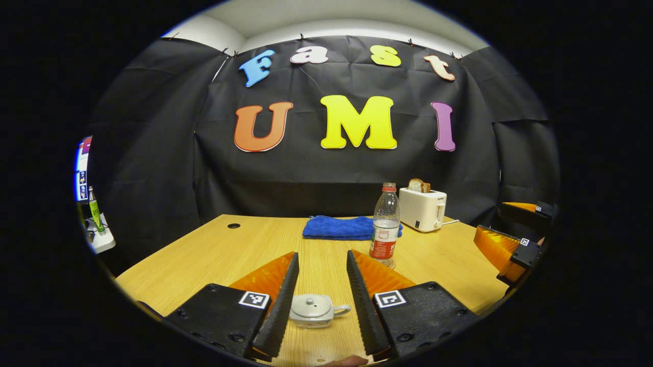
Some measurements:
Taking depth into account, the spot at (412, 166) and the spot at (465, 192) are 35 centimeters apart.
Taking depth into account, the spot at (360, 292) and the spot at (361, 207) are 68 centimeters apart.
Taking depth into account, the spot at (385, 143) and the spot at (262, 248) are 68 centimeters apart.
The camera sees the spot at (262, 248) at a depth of 42 centimeters.
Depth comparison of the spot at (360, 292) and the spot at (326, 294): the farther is the spot at (326, 294).
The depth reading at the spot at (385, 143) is 69 centimeters.
